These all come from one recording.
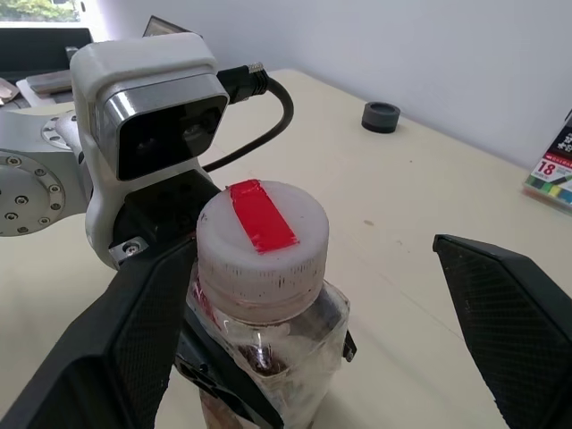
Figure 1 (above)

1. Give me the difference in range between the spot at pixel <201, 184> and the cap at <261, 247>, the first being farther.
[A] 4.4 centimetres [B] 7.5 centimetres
B
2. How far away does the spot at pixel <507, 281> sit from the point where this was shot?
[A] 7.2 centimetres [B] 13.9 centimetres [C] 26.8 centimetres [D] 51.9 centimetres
A
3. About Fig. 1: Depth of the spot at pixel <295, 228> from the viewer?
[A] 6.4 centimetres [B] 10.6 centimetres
B
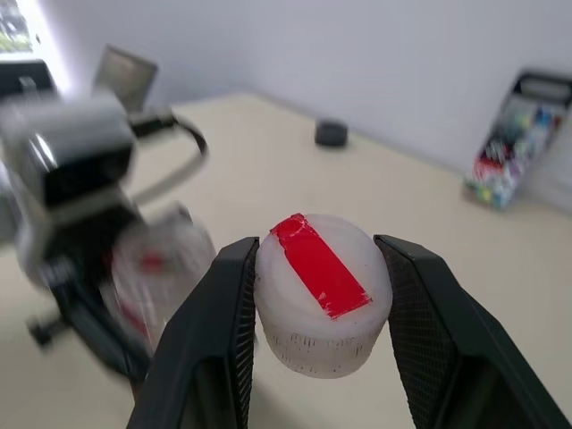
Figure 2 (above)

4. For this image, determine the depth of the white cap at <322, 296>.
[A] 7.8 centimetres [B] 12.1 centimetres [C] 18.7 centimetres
A
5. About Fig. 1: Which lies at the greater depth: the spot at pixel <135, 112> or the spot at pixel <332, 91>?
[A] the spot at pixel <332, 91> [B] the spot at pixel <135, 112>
A
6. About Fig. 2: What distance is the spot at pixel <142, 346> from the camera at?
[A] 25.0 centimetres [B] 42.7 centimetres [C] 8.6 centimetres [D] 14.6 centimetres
D
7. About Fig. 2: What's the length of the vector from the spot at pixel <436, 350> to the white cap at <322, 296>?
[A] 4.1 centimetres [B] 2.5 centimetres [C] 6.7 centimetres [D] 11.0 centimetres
B
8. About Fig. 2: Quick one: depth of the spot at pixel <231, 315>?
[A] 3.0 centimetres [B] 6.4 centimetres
B
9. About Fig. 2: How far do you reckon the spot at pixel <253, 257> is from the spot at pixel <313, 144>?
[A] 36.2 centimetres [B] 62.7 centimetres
B
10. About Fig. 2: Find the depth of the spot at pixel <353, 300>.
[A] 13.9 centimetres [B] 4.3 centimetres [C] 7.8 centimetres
C
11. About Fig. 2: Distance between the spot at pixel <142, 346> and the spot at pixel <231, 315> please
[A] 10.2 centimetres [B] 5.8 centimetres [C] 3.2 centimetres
A
